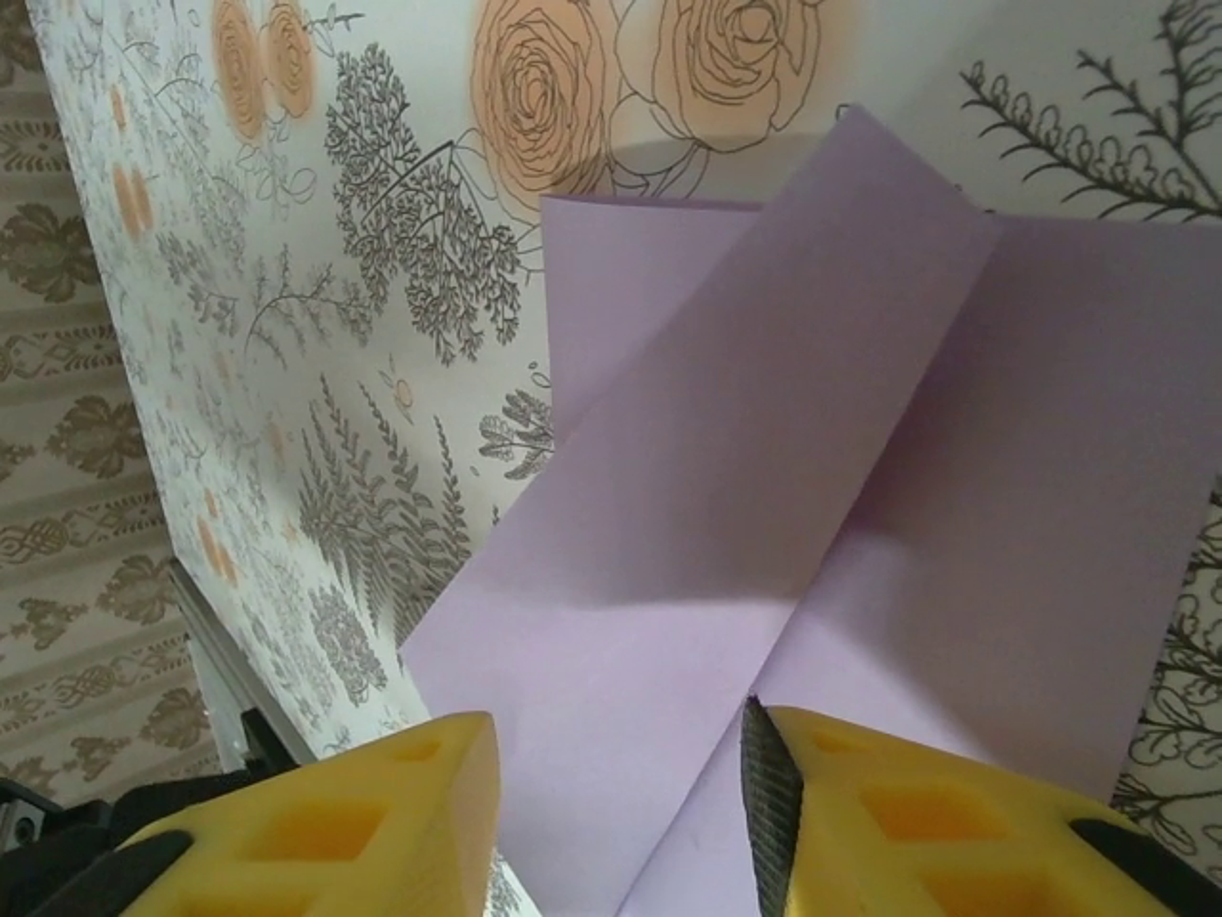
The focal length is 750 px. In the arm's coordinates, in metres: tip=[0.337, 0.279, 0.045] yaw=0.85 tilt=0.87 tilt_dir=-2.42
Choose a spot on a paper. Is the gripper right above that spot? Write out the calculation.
Paper: pixel (617, 616)
Where the gripper would land: (747, 667)
Error right in the image ≈ -0.019 m
Error up in the image ≈ 0.003 m
Image right, in the arm's axes = (cos(yaw), sin(yaw)) = (cos(0.85), sin(0.85)) = (0.660, 0.751)
Image up, in the arm's axes = (-sin(yaw), cos(yaw)) = (-0.751, 0.660)
Move = error right × image right + error up × image up = -0.019 × (0.660, 0.751) + 0.003 × (-0.751, 0.660) = (-0.015, -0.012) m
Goal = tip + move = (0.337, 0.279) + (-0.015, -0.012) = (0.322, 0.267) m
Distance to move = √((-0.015)² + (-0.012)²) = 0.019 m
Lined up (within 0.02 m)? 0.019 < 0.02, so yes
